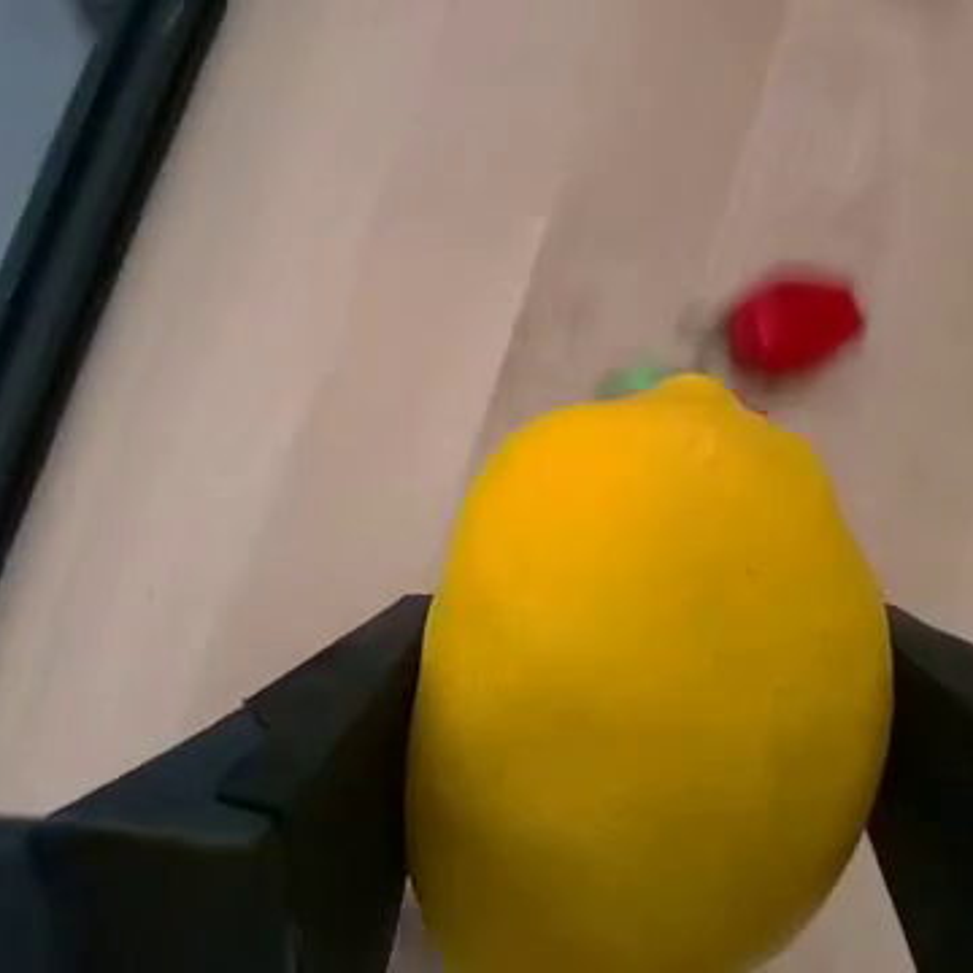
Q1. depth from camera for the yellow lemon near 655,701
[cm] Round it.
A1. 7 centimetres.

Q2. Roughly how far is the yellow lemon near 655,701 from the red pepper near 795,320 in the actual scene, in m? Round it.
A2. 0.18 metres.

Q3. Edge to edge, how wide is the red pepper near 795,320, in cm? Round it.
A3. 4 centimetres.

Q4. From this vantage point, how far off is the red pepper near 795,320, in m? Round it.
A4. 0.23 metres.

